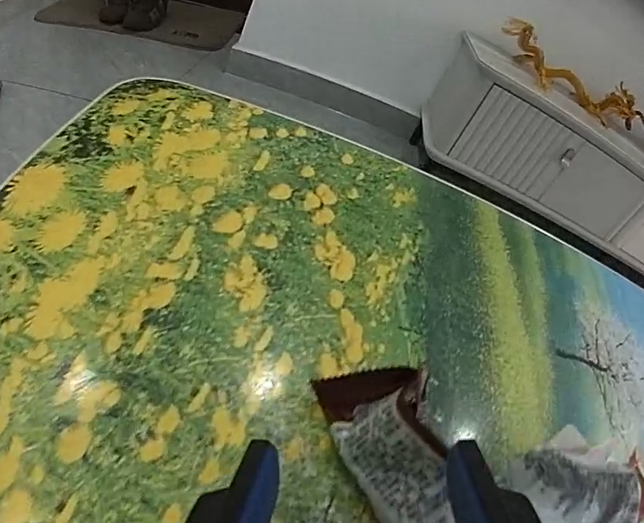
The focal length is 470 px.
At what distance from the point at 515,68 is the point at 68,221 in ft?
3.821

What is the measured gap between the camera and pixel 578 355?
0.871ft

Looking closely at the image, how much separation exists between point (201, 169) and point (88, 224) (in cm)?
7.6

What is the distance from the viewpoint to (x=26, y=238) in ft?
0.627

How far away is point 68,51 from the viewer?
123.8cm

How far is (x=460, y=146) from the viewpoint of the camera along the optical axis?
1.126 metres

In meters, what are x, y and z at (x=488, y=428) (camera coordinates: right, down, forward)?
(0.078, 0.078, 0.203)

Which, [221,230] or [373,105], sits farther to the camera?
[373,105]

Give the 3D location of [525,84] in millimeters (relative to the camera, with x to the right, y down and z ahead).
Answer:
(470, -439, 999)

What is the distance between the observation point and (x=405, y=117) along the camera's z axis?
139.2 centimetres

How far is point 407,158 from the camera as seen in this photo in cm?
132.5

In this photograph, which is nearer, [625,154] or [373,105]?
[625,154]

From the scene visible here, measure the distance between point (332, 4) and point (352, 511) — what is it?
1.347 m

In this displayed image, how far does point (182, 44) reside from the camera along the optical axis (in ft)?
4.741

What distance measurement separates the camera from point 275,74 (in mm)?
1373

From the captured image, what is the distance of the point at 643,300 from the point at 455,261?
0.221m

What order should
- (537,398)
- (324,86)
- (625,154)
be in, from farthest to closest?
(324,86) → (625,154) → (537,398)

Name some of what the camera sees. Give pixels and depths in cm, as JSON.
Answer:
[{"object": "printed wrapper", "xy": [408, 494], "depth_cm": 14.5}]
